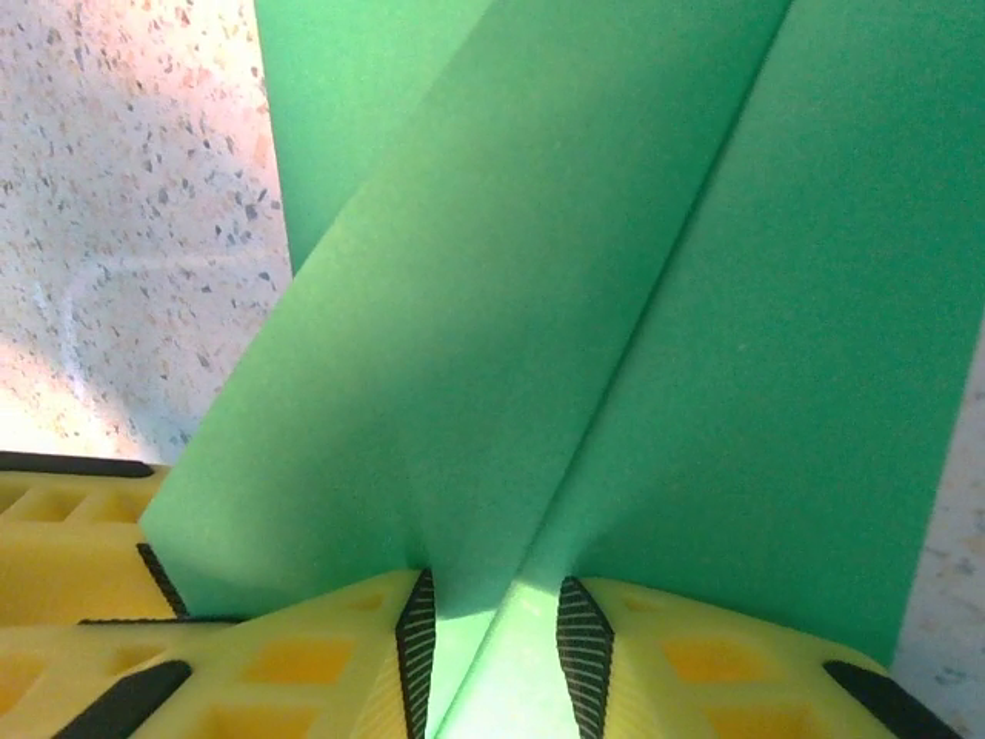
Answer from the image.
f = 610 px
1. how much to move the arm left or right and up or down so it lines up with the green paper at (757, 465)
(in cm) Just the number. Use signs: + is left and up.
-2.9, 3.2
